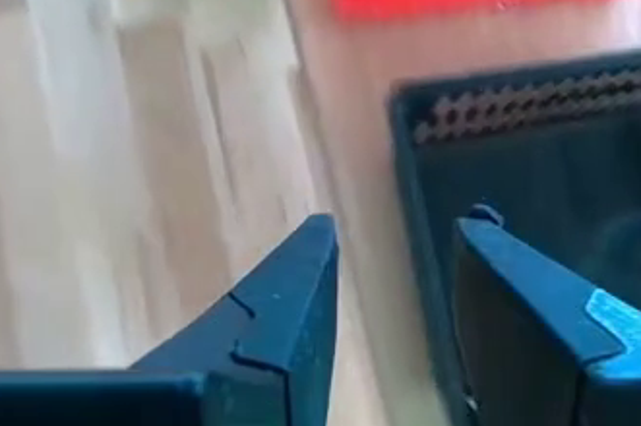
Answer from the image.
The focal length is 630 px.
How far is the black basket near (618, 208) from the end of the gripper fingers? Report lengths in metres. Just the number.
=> 0.171
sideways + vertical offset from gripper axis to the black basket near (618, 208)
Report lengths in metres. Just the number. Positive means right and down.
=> 0.100, 0.059
